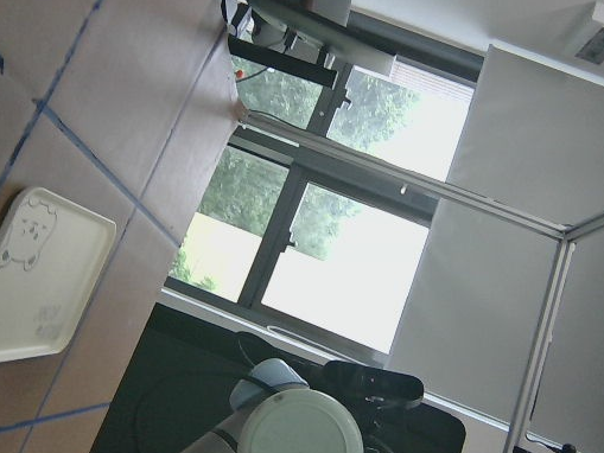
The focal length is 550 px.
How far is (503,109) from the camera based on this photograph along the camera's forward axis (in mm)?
2798

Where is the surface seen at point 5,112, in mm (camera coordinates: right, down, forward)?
(-304, -117, 562)

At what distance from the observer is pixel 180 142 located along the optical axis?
3.663ft

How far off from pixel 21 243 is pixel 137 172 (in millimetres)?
305

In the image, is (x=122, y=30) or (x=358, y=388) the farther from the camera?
(x=122, y=30)

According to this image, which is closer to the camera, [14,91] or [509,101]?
[14,91]

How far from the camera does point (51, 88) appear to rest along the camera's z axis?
623 millimetres

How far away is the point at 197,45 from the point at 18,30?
0.509 metres

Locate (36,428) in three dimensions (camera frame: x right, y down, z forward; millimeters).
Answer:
(-453, 345, 943)

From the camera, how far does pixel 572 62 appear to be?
8.983ft

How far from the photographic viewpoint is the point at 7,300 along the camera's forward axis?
2.287 feet

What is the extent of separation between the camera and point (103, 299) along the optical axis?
3.374 ft

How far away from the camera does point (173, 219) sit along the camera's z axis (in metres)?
1.269

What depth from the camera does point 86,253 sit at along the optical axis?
34.28 inches

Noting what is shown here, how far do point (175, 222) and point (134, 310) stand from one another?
21.8 centimetres

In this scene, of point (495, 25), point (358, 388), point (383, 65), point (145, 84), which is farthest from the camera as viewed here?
point (495, 25)

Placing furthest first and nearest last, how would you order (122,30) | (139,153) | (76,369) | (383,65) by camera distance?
(383,65), (76,369), (139,153), (122,30)

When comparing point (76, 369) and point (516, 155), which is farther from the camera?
point (516, 155)

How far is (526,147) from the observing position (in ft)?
9.015

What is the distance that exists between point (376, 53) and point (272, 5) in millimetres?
218

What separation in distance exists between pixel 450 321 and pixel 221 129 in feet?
5.410

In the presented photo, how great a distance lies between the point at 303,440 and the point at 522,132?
263.0 cm

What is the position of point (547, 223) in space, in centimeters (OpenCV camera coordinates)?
(62.6, -0.8, 141.0)
